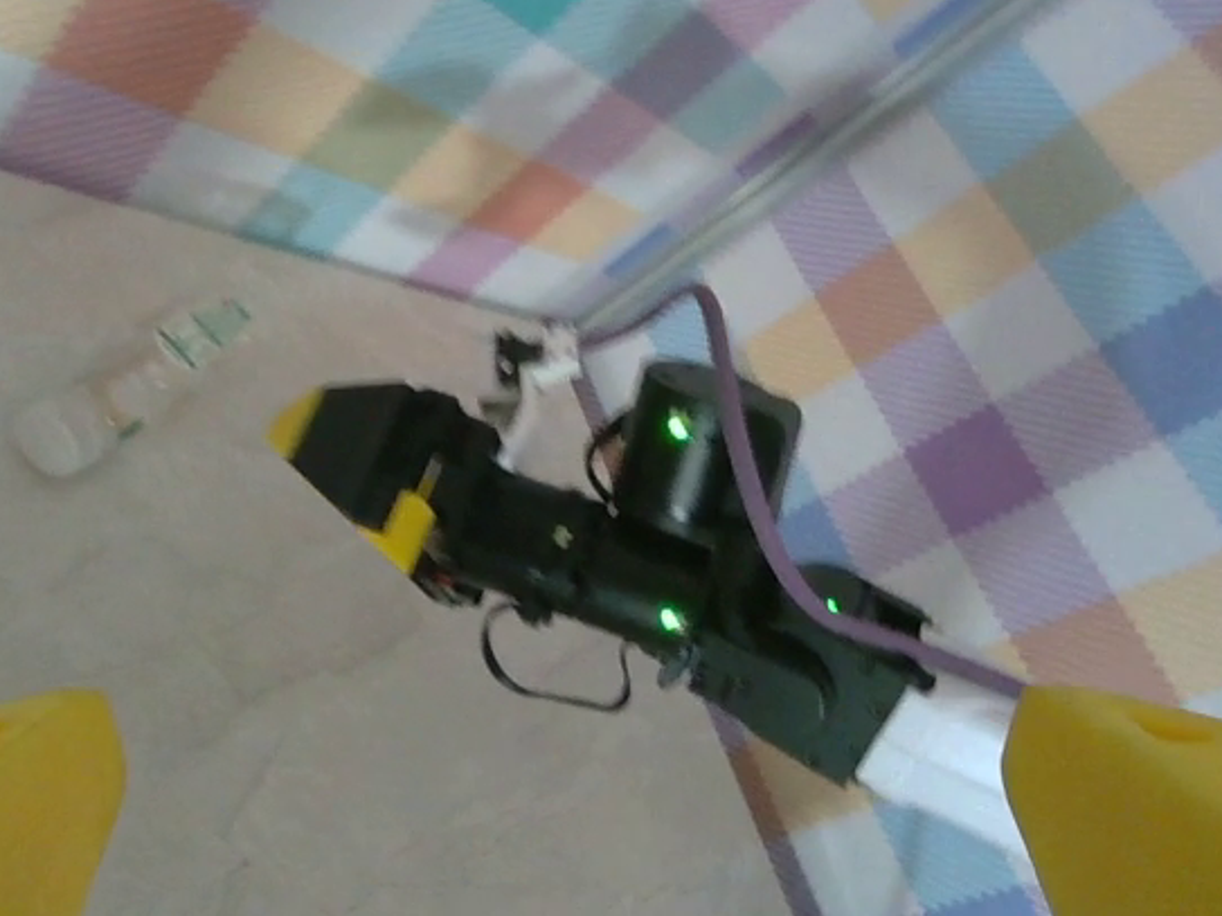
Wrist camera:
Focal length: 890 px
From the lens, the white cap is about 17.0 inches away.
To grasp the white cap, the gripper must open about 1.7 inches.
